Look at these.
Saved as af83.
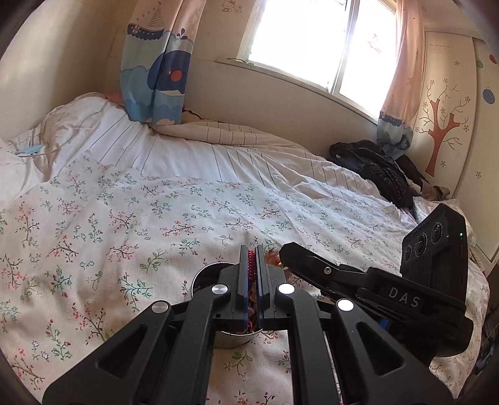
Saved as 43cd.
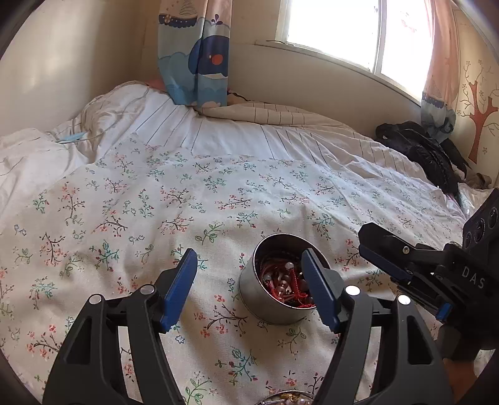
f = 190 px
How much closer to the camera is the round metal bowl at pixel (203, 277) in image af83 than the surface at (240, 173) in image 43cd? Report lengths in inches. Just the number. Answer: 8.3
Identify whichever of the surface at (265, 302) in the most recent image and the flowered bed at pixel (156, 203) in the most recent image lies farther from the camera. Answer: flowered bed at pixel (156, 203) in the most recent image
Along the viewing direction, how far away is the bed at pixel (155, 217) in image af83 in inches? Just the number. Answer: 12.7
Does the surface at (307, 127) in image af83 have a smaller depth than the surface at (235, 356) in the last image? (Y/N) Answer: N
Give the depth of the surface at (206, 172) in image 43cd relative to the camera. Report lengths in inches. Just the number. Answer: 15.9
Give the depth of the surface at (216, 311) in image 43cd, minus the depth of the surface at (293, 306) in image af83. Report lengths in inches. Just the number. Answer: 3.7
